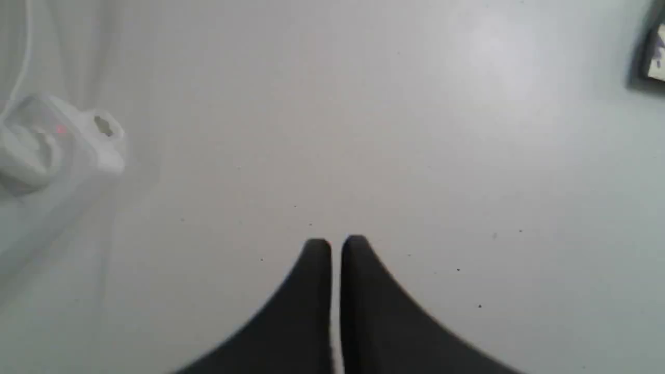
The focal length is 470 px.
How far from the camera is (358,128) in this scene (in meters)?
0.290

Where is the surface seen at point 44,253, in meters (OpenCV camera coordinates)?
(-0.169, 0.056, 0.282)

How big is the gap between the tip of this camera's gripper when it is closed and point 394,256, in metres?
0.163

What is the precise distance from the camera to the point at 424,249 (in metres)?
0.278

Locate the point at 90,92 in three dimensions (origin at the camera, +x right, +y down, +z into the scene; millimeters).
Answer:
(-149, -42, 297)

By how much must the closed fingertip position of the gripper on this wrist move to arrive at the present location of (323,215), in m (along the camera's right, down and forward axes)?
(-0.004, 0.005, 0.161)

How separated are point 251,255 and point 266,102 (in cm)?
9.5

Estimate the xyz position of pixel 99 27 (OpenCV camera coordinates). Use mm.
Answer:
(-147, -85, 304)

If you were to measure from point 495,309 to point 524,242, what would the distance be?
0.140 ft

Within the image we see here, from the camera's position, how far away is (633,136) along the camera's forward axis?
11.26 inches

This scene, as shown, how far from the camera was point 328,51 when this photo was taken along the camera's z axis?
0.298 meters

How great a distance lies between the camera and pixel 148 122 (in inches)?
11.56

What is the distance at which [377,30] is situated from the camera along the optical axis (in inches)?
11.78

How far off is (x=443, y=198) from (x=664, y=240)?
5.14 inches

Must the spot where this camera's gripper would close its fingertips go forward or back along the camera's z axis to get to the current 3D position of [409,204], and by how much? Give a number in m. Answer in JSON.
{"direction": "forward", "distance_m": 0.160}

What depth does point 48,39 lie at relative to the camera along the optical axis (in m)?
0.303

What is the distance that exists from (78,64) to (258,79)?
116mm

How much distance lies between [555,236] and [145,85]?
0.876ft

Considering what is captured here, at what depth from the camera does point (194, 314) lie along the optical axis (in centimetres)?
27.6

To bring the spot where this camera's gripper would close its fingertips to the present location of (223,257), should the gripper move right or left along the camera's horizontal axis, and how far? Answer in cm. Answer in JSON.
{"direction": "left", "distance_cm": 6.4}

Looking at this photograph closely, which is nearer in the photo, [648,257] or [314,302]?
[314,302]

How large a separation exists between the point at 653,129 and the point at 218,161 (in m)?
0.266

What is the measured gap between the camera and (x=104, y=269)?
281 millimetres

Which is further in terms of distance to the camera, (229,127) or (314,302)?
(229,127)
